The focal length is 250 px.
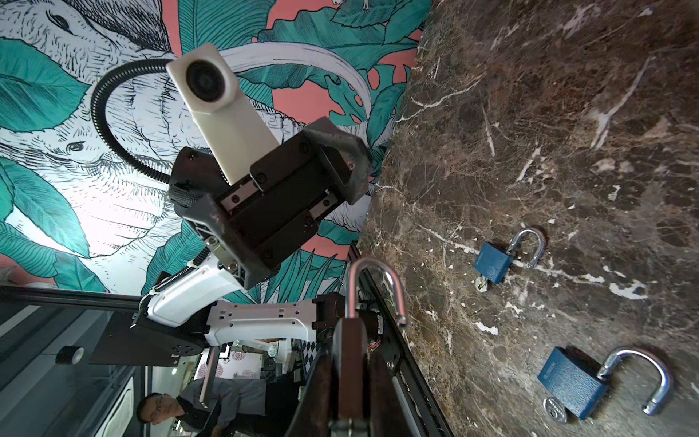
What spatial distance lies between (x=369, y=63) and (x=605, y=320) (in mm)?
654

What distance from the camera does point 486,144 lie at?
34.6 centimetres

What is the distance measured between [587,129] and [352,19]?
0.567m

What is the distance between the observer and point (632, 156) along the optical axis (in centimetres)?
20.1

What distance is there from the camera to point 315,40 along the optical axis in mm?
589

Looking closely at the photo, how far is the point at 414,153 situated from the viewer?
1.741ft

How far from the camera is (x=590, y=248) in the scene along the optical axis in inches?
8.50

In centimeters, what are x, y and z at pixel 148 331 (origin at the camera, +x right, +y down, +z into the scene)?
(-29.6, 14.7, 36.4)

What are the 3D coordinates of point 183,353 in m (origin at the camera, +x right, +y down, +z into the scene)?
(-0.273, 0.198, 0.409)

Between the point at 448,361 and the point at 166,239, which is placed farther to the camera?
the point at 166,239

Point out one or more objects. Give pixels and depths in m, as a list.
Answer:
- silver key (554, 410): 0.220 m
- silver U-shackle (352, 295): 0.105 m

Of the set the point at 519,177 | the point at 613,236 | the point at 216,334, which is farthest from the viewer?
the point at 216,334

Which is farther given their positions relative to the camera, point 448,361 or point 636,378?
point 448,361

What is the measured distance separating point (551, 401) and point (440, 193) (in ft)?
0.941

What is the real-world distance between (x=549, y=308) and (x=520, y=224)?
87 millimetres

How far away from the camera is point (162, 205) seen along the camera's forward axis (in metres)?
0.641

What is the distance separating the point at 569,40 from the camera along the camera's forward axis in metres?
0.263

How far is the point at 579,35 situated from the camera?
256 mm
